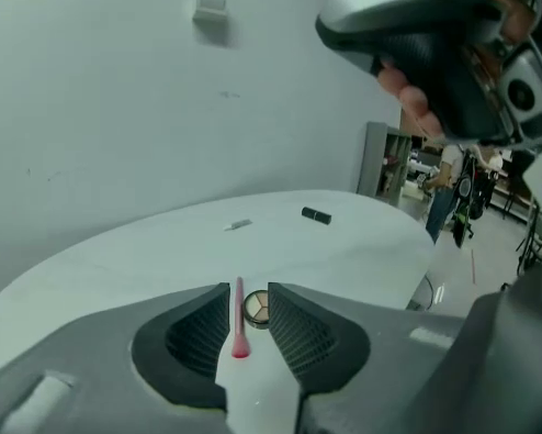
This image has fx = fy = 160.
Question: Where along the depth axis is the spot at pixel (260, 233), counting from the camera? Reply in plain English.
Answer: The camera is 370 millimetres from the spot at pixel (260, 233).

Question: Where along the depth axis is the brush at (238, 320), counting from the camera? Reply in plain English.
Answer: The camera is 199 millimetres from the brush at (238, 320).

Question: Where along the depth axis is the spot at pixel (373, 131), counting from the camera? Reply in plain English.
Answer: The camera is 944 millimetres from the spot at pixel (373, 131).

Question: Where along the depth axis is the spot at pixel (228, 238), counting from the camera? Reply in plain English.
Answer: The camera is 350 millimetres from the spot at pixel (228, 238).

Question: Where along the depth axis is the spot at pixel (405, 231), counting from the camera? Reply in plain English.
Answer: The camera is 378 millimetres from the spot at pixel (405, 231).

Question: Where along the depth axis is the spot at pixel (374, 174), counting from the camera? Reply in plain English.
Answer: The camera is 1061 millimetres from the spot at pixel (374, 174).

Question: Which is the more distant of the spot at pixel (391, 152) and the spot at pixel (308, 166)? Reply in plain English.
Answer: the spot at pixel (391, 152)

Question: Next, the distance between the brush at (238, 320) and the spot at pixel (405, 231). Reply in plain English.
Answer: It comes to 442 millimetres.

